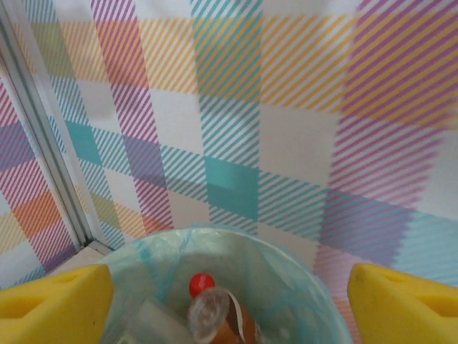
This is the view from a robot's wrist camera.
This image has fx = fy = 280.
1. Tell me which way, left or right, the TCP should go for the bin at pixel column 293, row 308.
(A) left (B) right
(B)
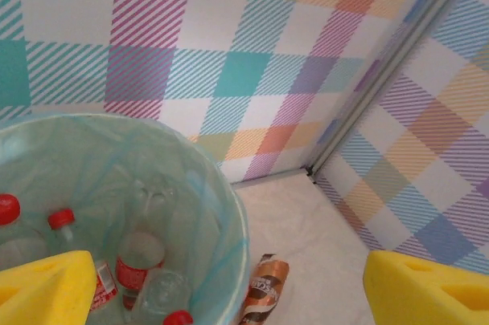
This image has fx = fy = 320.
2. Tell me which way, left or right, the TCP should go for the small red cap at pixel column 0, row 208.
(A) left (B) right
(A)
